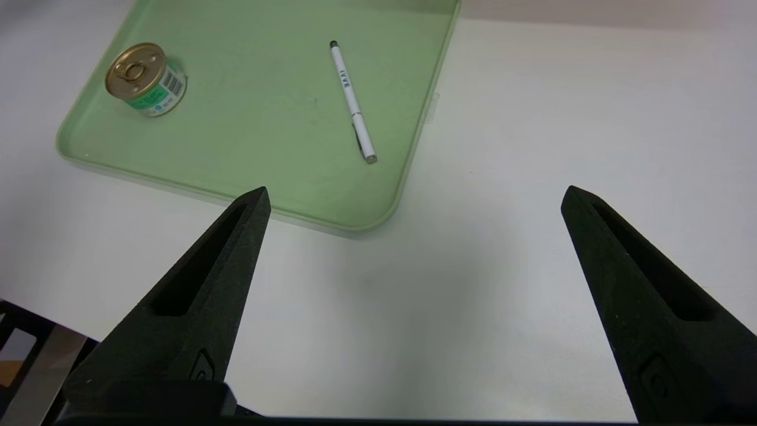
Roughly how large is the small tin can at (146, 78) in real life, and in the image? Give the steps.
True size ≈ 7.2 cm
Edge pixels: (116, 58), (179, 99)
Apparent size = sqrt((179 - 116)^2 + (99 - 58)^2) = 75 px
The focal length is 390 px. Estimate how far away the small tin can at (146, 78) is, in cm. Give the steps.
Distance from the camera = focal length * true size / apparent size = 390 * 7.2 / 75 = 37.4 cm
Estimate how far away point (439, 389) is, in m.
0.254
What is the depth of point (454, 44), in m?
0.343
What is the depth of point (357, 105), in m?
0.333
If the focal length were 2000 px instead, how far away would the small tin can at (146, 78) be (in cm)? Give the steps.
Distance from the camera = focal length * true size / apparent size = 2000 * 7.2 / 75 = 192.0 cm
